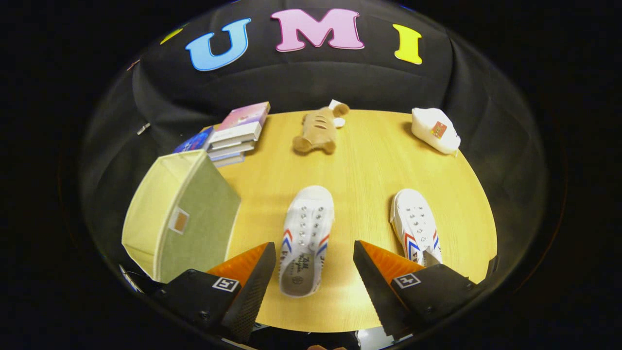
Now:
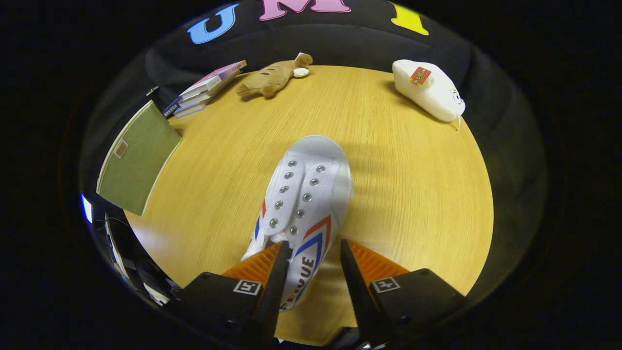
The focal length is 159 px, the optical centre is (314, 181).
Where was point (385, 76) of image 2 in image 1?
[398, 117]
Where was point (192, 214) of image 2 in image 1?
[332, 268]
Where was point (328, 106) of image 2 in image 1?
[384, 159]
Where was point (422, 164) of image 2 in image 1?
[450, 189]
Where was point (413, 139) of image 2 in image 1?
[440, 174]
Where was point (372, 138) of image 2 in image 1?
[423, 180]
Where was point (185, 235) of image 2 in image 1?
[333, 287]
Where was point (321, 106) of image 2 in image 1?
[380, 159]
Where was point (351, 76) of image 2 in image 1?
[374, 123]
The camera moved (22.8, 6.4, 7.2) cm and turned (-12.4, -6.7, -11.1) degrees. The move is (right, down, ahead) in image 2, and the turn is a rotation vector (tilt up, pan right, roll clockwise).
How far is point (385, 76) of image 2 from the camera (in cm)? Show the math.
Match in image 1: (398, 117)
Lens distortion: too large to triangulate
Depth ~ 37.9 cm
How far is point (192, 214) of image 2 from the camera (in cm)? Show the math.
Match in image 1: (332, 268)
Lens distortion: too large to triangulate
Depth ~ 19.6 cm
